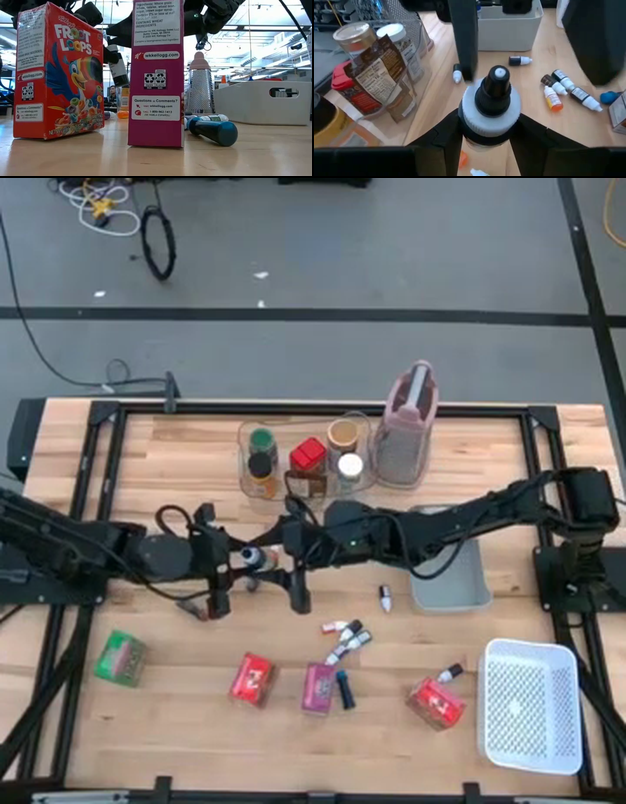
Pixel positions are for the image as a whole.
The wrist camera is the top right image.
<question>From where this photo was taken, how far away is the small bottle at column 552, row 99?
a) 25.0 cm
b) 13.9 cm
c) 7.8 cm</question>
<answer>a</answer>
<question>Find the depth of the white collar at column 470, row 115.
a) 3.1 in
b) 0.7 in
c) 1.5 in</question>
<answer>a</answer>
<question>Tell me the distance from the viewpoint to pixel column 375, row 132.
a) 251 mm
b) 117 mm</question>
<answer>a</answer>
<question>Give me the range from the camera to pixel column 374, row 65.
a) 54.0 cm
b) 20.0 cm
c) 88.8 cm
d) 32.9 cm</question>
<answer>b</answer>
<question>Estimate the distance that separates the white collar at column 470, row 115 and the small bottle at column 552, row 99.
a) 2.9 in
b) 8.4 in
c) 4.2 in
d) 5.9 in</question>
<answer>b</answer>
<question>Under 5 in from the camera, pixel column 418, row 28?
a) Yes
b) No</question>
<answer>b</answer>
